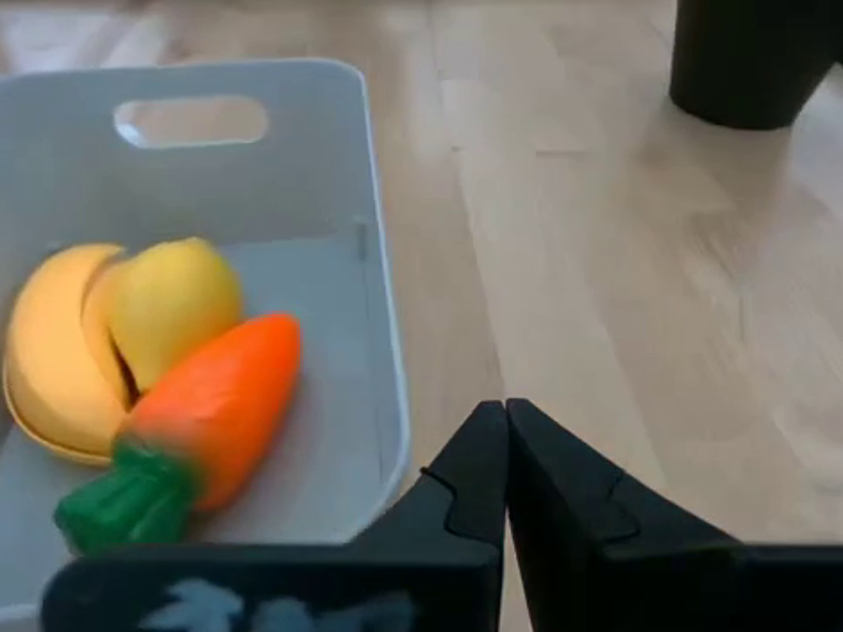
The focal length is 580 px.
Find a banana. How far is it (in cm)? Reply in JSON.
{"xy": [63, 381], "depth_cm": 18.2}
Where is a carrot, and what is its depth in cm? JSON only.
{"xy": [202, 422], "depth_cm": 16.7}
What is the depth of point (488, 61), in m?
0.430
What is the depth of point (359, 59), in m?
0.427
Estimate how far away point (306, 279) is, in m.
0.255
